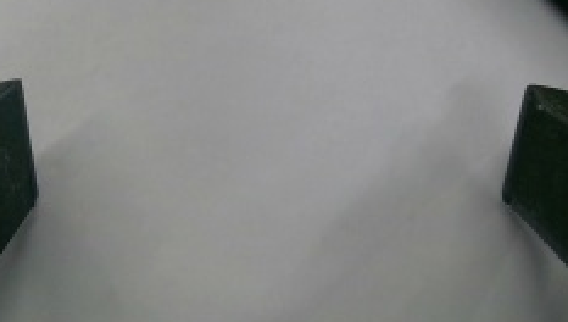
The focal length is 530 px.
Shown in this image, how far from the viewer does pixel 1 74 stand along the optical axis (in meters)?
0.108

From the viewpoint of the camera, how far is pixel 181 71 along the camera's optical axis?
11.3 cm

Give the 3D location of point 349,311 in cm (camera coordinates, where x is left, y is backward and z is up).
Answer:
(-1.2, -9.9, -2.7)

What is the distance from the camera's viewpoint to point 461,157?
0.369 ft

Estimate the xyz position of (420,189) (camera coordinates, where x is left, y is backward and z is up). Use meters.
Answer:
(-0.027, -0.109, -0.005)

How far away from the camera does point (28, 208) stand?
9.2cm

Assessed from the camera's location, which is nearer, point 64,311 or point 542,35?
point 64,311

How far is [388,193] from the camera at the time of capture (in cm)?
10.8

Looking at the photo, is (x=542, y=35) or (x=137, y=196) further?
(x=542, y=35)

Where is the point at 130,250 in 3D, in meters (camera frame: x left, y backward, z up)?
(0.029, -0.098, -0.017)

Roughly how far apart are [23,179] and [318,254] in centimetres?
5.4

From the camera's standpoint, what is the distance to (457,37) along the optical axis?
0.123 meters

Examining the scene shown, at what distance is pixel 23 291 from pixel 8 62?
0.162ft

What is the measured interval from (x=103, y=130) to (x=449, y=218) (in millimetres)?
71

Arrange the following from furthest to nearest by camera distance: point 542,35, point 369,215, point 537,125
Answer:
1. point 542,35
2. point 369,215
3. point 537,125

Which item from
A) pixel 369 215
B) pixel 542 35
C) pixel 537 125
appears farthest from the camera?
pixel 542 35

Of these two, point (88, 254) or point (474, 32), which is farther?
point (474, 32)

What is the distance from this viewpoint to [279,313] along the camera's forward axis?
3.84 inches

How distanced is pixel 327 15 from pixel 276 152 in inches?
1.44

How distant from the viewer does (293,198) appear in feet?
0.346

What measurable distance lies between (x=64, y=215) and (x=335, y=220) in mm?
52

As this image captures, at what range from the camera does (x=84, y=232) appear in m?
0.098
